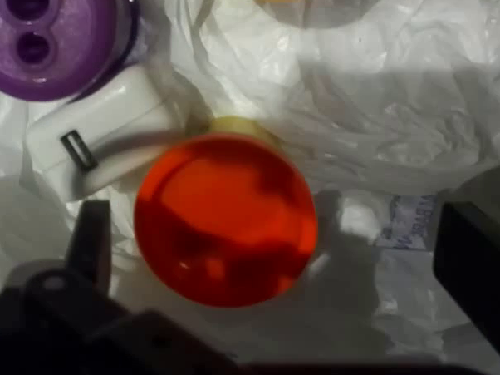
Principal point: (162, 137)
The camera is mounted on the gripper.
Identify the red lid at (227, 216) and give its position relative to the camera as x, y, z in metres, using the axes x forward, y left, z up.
(0.173, -0.018, -0.022)

